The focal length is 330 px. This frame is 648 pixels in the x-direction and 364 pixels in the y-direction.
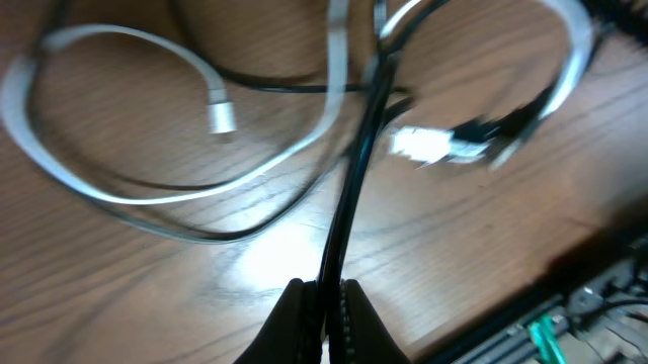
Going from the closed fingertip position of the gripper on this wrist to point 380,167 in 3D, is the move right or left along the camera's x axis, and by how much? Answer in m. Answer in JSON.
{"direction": "right", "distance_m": 0.039}

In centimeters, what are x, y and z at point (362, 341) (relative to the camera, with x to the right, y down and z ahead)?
(0.7, 3.0, 6.2)

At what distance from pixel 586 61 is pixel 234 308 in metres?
0.331

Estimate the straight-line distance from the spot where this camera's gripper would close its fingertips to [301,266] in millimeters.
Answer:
147

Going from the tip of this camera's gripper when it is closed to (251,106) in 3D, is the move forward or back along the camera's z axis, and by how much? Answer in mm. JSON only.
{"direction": "forward", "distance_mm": 103}

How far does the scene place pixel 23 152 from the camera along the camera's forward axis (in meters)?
0.172

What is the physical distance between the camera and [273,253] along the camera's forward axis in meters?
0.229

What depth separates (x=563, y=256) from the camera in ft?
1.035

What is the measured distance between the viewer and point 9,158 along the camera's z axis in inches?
6.74

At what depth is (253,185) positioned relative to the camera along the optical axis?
0.212 m

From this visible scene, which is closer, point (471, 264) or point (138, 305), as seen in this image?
point (138, 305)

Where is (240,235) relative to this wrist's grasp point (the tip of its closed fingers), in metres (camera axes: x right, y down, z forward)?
(-0.056, 0.001, 0.123)

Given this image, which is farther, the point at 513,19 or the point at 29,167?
the point at 513,19

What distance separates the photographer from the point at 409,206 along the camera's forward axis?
0.250 metres

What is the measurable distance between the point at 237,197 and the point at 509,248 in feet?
0.788

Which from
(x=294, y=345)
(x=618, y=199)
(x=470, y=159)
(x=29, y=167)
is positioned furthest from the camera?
(x=618, y=199)

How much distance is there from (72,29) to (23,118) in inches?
2.07

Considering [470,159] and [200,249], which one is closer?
[200,249]

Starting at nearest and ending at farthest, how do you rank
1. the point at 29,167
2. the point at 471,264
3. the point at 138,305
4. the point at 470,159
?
the point at 29,167 → the point at 138,305 → the point at 470,159 → the point at 471,264

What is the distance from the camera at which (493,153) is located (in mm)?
258

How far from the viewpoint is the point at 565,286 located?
1.000ft

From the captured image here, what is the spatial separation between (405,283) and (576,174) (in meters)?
0.183

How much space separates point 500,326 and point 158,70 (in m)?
0.336

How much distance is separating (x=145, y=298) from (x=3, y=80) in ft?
0.468

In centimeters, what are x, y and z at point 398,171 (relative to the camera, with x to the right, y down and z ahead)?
(5.2, -0.8, 23.9)

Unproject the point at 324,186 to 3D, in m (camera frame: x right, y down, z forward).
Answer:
(-0.002, 0.003, 0.226)

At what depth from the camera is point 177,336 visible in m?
0.226
